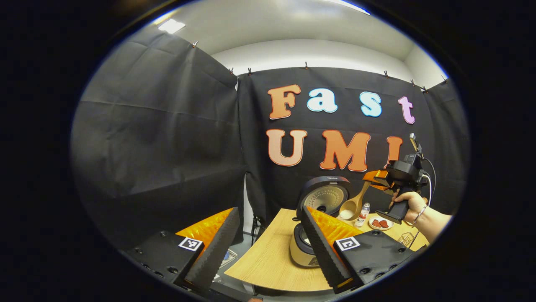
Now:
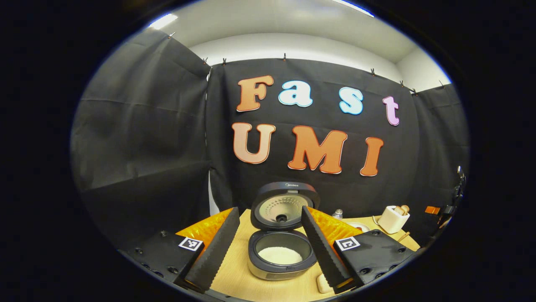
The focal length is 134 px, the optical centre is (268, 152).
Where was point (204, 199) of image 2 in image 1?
[240, 201]
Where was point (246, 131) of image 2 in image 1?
[280, 136]
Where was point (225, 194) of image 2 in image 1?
[259, 196]
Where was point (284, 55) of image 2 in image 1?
[306, 64]
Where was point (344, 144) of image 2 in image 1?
[368, 144]
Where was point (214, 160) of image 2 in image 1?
[250, 165]
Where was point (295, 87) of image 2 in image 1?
[320, 94]
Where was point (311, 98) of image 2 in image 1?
[336, 104]
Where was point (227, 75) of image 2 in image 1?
[255, 84]
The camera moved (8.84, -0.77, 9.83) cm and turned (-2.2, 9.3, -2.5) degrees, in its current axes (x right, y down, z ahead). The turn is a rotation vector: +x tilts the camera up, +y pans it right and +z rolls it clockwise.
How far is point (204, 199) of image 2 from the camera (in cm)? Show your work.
Match in image 1: (240, 201)
Lens distortion: too large to triangulate
Estimated depth ≈ 95.8 cm
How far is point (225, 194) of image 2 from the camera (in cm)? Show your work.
Match in image 1: (259, 196)
Lens distortion: too large to triangulate
Estimated depth ≈ 104.0 cm
